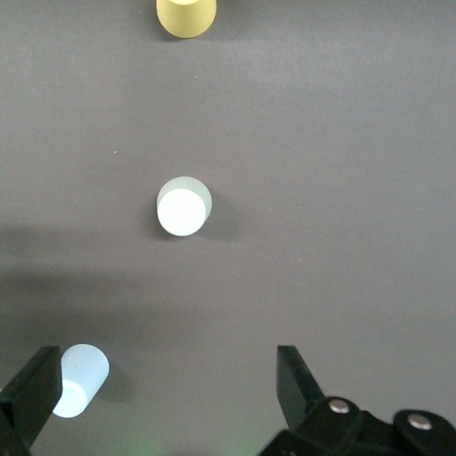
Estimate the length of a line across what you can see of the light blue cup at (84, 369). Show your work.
True size: about 9.9 cm
Edges: (77, 415), (88, 345)
Size in the image = sqrt((88 - 77)^2 + (415 - 345)^2) = 71 px
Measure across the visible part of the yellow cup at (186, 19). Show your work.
True size: about 6.8 cm
Edges: (159, 19), (214, 19)
Size in the image = 214 - 159 = 55 px
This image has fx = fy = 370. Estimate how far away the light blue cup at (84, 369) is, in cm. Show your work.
Depth = focal length * true size / size in the image = 370 * 9.9 / 71 = 51.6 cm
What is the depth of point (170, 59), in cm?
47.6
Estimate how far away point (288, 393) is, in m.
0.13
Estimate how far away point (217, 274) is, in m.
0.53
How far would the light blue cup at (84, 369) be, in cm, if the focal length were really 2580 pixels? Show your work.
Depth = focal length * true size / size in the image = 2580 * 9.9 / 71 = 359.7 cm
